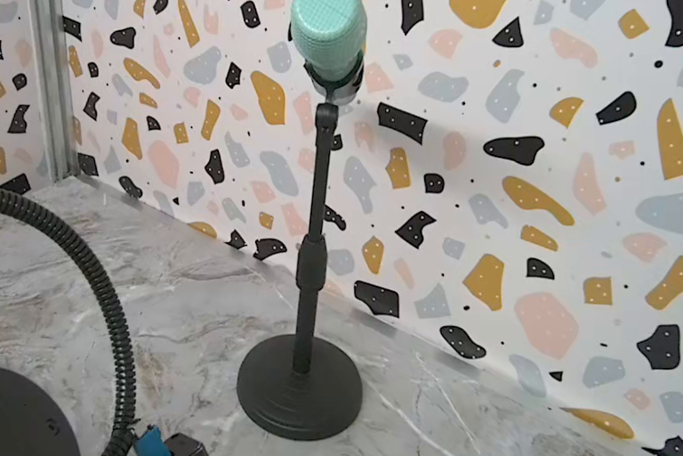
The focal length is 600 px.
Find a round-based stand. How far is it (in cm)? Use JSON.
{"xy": [301, 405], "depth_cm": 51.7}
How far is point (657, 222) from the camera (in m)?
0.486
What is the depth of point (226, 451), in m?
0.494
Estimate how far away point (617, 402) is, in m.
0.550
